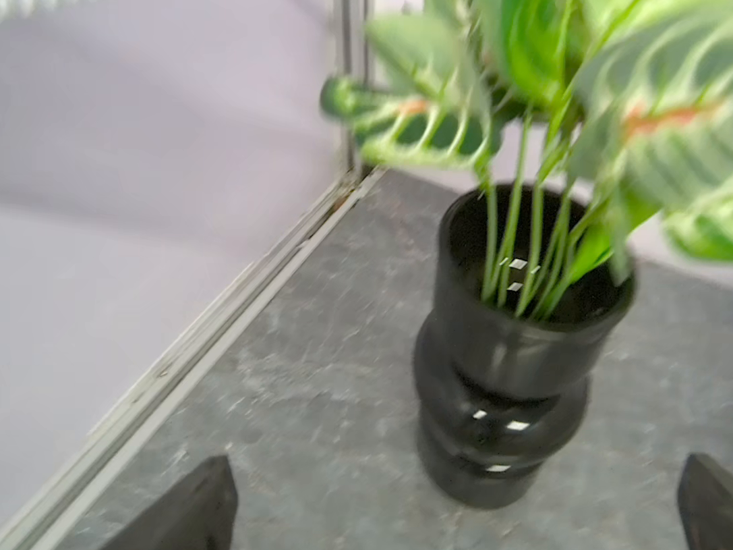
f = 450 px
Q: Find the depth of the spot at pixel (456, 152). Spell it out.
A: six inches
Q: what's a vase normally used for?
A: Holding flowers or plant stems.
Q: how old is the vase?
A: Can't tell the vase's age from a photo.
Q: In this picture, how far from the camera is the black ribbed vase at (516, 378)? Spell it out.
A: eight inches
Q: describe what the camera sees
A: A glossy black vase holding green patterned leaves stands on a grey surface beside a pale panel, with dark gripper tips at the lower edges.
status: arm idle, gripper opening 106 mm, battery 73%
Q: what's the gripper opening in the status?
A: 106 mm
